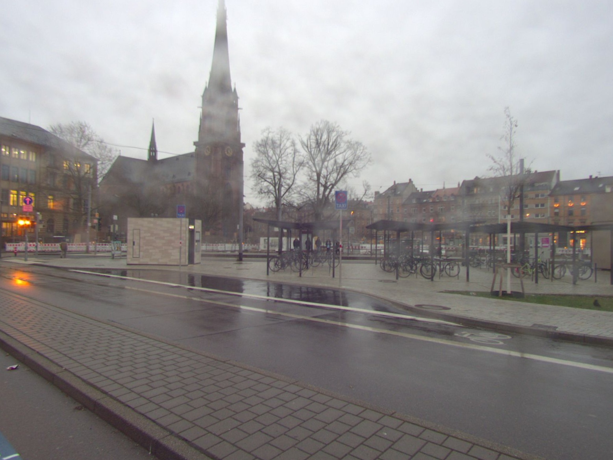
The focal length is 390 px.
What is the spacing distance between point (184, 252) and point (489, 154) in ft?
55.3

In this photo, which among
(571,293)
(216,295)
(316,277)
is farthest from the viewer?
(316,277)

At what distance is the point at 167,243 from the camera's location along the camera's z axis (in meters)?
23.0

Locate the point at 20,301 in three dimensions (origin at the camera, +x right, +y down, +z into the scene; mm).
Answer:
(-6113, 1488, 8153)

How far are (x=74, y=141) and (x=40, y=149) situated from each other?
275 inches

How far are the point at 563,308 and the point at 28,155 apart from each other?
89.4 m

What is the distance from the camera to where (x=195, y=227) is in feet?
80.7

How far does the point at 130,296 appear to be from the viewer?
75.3 feet

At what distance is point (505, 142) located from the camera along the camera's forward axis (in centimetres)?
1297

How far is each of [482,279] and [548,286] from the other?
2.70m

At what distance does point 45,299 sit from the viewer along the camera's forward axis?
924cm

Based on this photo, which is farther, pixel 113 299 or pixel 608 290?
pixel 608 290

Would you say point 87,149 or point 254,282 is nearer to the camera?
point 254,282

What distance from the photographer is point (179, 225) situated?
23.0m

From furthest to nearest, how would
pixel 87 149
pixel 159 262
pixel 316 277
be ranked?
pixel 87 149
pixel 159 262
pixel 316 277

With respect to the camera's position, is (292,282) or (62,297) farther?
(292,282)

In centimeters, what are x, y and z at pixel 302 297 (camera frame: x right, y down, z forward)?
(-21, 295, 1768)

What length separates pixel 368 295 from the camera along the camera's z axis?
11.4 metres

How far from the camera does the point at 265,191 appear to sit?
66.7m

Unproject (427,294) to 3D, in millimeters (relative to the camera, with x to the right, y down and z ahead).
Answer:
(3708, 1927, 12240)

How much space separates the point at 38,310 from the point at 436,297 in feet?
31.8

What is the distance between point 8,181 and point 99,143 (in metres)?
20.9

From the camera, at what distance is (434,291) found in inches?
555
